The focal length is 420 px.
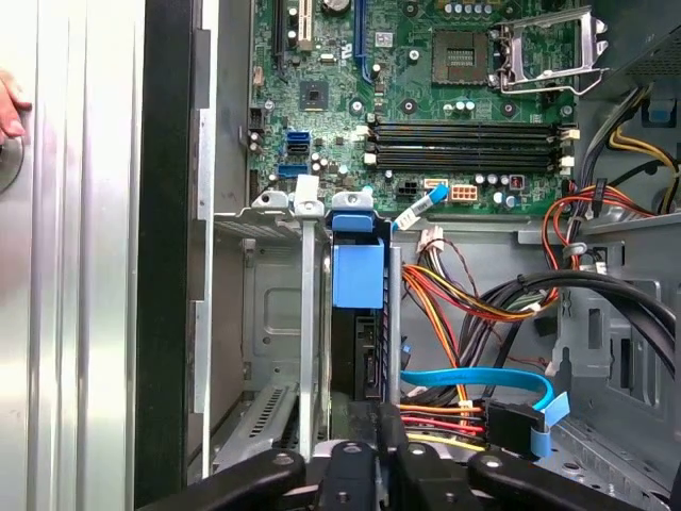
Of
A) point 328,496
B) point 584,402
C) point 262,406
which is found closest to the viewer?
point 328,496

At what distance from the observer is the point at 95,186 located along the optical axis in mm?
339

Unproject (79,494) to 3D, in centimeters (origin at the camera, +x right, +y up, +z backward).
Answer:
(-21.2, -18.9, -33.7)

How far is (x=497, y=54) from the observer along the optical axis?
317 millimetres

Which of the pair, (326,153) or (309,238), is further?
(326,153)

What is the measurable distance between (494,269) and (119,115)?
0.325m

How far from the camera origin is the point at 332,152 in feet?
1.041

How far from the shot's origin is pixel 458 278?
324mm

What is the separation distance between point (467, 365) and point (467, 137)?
16.4 cm

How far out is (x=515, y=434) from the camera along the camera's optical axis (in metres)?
0.129

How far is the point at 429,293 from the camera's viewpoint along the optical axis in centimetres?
26.9

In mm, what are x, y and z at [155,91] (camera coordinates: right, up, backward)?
(-71, 66, -161)

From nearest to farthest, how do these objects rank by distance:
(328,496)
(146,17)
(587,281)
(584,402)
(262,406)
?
(328,496) < (146,17) < (587,281) < (262,406) < (584,402)

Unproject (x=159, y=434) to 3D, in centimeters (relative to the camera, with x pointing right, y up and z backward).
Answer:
(-6.9, -6.6, -15.9)

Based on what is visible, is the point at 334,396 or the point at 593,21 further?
the point at 593,21

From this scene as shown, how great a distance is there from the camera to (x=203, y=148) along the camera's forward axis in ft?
0.549

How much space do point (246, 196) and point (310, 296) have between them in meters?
0.165

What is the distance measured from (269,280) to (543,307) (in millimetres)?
198

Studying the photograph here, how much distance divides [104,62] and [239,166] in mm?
157

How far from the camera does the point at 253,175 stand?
1.029 ft

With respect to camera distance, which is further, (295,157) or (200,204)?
(295,157)

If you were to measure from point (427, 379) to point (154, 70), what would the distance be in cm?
18.9

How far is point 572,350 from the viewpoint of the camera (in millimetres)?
272
